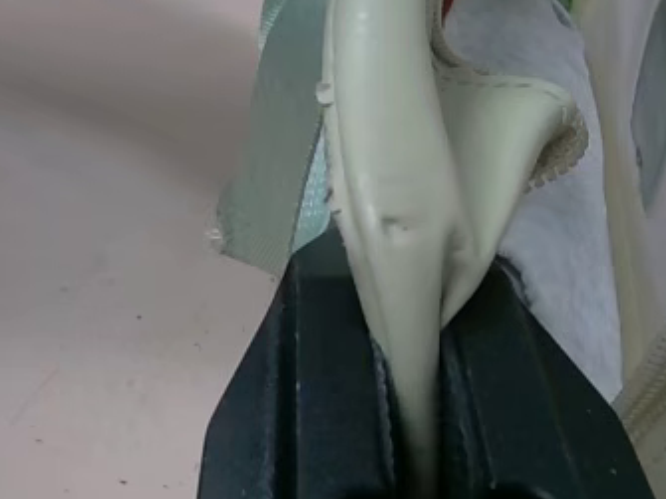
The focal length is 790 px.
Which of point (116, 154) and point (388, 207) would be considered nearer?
point (388, 207)

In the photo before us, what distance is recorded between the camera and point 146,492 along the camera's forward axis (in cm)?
20.2

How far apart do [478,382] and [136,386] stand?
168 millimetres

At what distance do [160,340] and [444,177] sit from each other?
169 millimetres

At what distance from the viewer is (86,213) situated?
0.246m

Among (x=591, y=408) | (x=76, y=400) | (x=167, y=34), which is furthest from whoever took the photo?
(x=167, y=34)

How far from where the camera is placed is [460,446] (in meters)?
0.063

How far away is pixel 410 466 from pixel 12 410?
0.555ft

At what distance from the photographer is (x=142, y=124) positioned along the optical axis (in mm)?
270

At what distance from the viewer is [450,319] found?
0.070 metres

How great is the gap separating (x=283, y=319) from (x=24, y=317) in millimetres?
176

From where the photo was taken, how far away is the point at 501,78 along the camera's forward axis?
0.085m

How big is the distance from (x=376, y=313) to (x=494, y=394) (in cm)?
1.1

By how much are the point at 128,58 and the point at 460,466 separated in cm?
25.6

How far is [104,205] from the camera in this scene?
9.80 inches

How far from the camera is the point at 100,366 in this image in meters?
0.218

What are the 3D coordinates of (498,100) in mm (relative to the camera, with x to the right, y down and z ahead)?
(17, -16, 82)

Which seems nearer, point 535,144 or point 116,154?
point 535,144

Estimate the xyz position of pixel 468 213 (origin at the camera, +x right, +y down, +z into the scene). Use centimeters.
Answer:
(1.2, -0.3, 7.2)

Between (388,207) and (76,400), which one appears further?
(76,400)

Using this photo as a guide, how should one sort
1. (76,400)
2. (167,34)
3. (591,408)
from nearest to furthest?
(591,408) < (76,400) < (167,34)

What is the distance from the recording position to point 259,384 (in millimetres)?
65

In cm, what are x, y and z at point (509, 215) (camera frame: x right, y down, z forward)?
(1.7, -0.3, 7.5)
